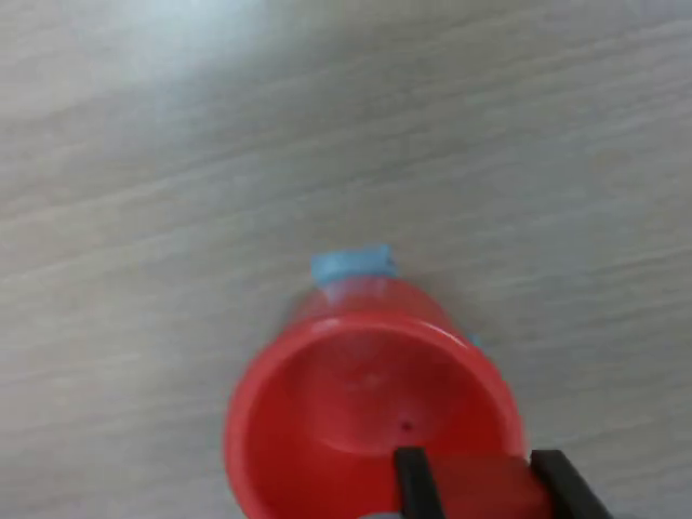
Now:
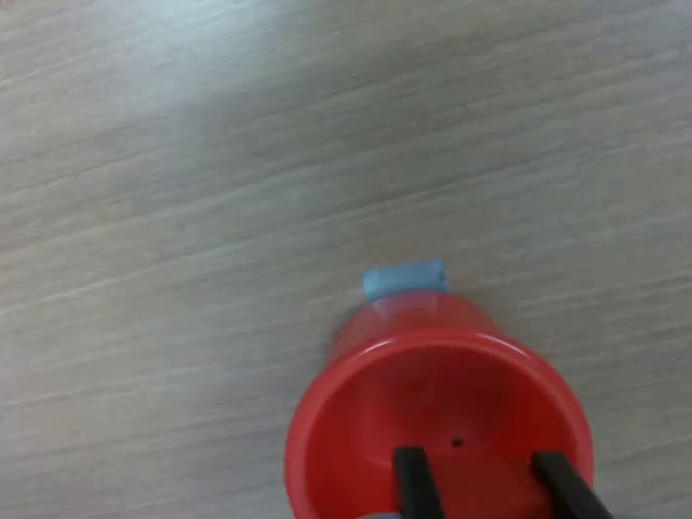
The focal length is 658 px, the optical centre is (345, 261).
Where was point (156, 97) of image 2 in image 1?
[102, 82]
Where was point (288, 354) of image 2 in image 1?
[237, 339]
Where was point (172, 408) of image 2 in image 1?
[122, 393]
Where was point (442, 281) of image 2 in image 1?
[390, 266]
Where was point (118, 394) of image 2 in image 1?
[67, 379]
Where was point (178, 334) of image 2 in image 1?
[127, 319]
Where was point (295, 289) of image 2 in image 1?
[244, 274]
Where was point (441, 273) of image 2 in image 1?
[389, 257]
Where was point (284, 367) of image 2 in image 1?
[234, 352]
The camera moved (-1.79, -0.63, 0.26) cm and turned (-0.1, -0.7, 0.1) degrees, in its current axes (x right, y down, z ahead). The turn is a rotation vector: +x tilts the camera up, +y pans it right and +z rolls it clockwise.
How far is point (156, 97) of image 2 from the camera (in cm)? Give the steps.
In image 1: (102, 82)
Lens distortion: small
With the camera's turn undone = (102, 82) rotated by (0.1, 0.7, -0.1) degrees = (111, 82)
Disparity in x = 111 - 156 = -45 px
Pixels from centre = 111 - 345 = -234 px
Depth = (focal length * move right - pixels from centre * move ahead) / disparity = (658 * (-1.79) - (-234) * 0.26) / (-45) = (-1177.82 - (-60.84)) / (-45) = -1116.98 / (-45) = 24.8 cm
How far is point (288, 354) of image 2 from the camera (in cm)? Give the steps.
In image 1: (237, 339)
Lens distortion: small
With the camera's turn undone = (237, 339) rotated by (0.1, 0.7, -0.1) degrees = (245, 338)
Disparity in x = 245 - 288 = -43 px
Pixels from centre = 245 - 345 = -100 px
Depth = (focal length * move right - pixels from centre * move ahead) / disparity = (658 * (-1.79) - (-100) * 0.26) / (-43) = (-1177.82 - (-26)) / (-43) = -1151.82 / (-43) = 26.8 cm
